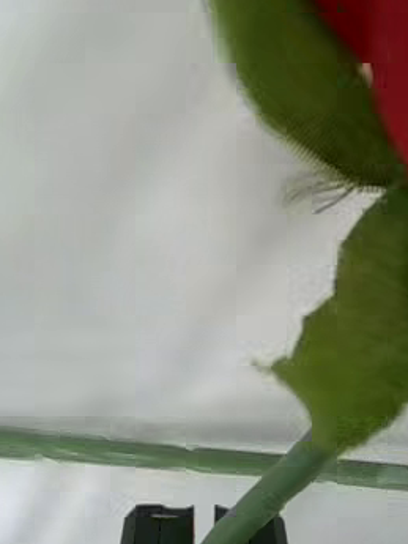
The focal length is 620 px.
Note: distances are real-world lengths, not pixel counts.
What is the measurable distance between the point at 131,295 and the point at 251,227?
32mm

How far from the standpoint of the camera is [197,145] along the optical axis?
0.421 feet

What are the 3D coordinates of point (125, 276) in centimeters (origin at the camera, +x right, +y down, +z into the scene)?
(-1.8, 0.1, 14.1)

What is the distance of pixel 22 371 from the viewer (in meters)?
0.151

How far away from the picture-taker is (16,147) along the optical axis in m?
0.128

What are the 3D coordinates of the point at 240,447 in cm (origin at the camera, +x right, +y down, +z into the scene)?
(0.9, 4.4, 16.1)

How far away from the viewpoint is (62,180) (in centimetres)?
13.1

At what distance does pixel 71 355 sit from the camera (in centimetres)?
14.9

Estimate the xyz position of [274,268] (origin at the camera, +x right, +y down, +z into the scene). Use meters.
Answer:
(0.016, -0.001, 0.140)

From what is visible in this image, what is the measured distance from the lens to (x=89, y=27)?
11.8 centimetres

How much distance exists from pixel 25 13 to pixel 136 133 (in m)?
0.032

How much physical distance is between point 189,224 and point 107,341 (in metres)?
0.035

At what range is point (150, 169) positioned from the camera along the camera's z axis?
0.428 feet

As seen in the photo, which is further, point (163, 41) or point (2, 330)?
point (2, 330)

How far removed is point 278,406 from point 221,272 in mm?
39

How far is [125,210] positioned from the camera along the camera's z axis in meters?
0.134

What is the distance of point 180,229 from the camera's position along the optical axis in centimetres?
13.6

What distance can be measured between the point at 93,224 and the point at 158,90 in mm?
33

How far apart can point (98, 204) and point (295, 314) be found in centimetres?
5.2

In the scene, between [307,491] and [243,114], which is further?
[307,491]

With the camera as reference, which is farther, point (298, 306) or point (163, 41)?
point (298, 306)
